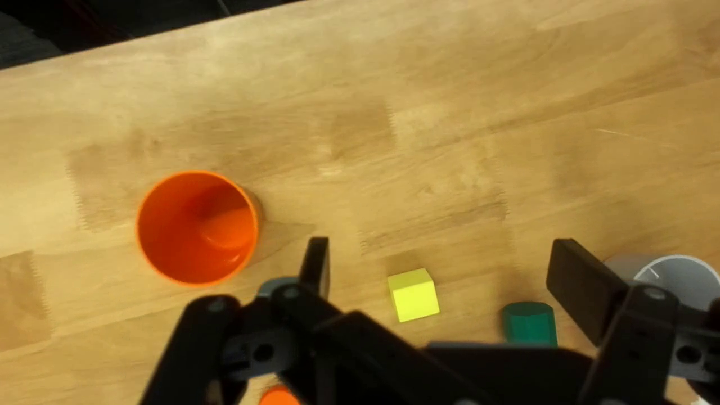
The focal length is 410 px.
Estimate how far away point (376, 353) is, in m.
0.09
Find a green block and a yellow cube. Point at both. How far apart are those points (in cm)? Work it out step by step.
Green block: pixel (530, 324), depth ≈ 33.2 cm
Yellow cube: pixel (415, 297), depth ≈ 33.2 cm
Offset across the image ≈ 9.4 cm
Depth offset = 33.2 - 33.2 = 0.0 cm
Distance = √(offset across the image² + depth offset²) = √(9.4² + 0.0²) = 9.4 cm
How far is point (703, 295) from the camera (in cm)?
33.5
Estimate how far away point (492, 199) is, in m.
0.36
